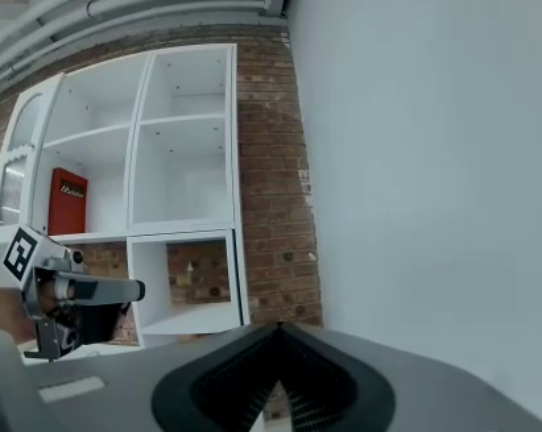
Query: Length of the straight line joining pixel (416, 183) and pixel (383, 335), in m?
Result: Estimated: 0.358m.
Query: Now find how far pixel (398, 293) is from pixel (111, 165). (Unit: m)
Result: ~1.064m
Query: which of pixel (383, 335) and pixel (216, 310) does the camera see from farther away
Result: Probably pixel (216, 310).
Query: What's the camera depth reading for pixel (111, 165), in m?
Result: Pixel (111, 165) sits about 0.705m away.
